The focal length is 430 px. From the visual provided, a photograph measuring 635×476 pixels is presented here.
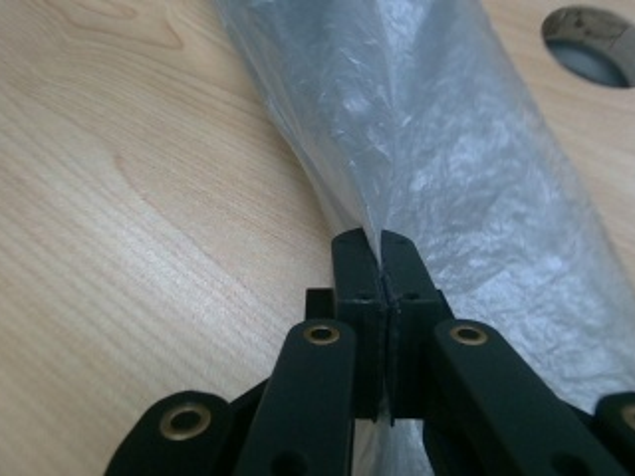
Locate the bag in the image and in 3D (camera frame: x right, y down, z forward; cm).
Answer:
(447, 127), at (4.0, -3.4, 13.2)

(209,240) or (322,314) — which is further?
(209,240)

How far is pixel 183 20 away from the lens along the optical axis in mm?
166

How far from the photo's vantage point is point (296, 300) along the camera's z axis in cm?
11.9

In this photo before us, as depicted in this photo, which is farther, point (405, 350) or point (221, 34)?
point (221, 34)

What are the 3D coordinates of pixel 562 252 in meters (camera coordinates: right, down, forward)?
(0.062, 0.004, 0.107)

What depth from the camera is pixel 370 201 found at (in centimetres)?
10.3

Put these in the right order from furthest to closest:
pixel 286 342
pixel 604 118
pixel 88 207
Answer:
pixel 604 118 > pixel 88 207 > pixel 286 342

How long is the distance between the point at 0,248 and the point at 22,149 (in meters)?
0.034

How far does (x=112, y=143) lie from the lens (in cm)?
13.9

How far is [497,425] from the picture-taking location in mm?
50

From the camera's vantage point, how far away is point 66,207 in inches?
5.02

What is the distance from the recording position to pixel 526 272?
0.344ft

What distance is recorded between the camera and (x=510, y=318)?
0.099 metres

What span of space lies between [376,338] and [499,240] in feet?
0.168

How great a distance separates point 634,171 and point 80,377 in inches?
7.19

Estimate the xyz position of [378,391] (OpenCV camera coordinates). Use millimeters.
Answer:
(11, 28, 78)

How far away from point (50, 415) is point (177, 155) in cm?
7.9
